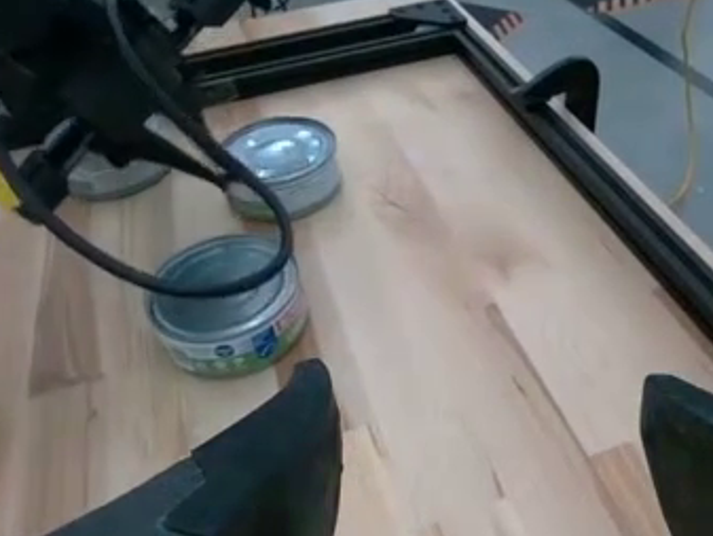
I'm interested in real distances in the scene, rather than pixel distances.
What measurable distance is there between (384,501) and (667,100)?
2176mm

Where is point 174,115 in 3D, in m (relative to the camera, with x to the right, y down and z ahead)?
(-0.090, -0.076, 0.359)

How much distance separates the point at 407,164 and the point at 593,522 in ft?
0.992

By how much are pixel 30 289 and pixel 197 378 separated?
0.497 ft

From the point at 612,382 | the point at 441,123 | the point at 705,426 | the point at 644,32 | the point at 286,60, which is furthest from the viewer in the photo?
the point at 644,32

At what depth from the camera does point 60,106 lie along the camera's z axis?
0.383 meters

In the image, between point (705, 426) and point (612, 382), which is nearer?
point (705, 426)

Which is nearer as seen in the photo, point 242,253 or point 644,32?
point 242,253

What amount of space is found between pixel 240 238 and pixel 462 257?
136mm

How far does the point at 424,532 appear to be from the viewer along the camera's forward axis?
0.978 feet

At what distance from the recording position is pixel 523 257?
1.382 feet

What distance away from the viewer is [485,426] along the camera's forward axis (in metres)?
0.333

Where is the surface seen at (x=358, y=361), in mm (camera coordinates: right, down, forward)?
(2, 51, 378)

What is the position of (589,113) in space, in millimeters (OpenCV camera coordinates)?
(195, -129, 558)

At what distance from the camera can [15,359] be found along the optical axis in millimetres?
417

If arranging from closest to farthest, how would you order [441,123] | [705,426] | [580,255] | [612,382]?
[705,426], [612,382], [580,255], [441,123]

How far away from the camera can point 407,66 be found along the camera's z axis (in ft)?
2.083

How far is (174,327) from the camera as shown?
1.224 ft

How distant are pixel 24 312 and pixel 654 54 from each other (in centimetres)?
246.5

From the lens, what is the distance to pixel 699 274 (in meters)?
0.367

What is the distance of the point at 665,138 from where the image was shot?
1982mm

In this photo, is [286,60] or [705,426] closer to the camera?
[705,426]

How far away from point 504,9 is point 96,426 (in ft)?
9.258
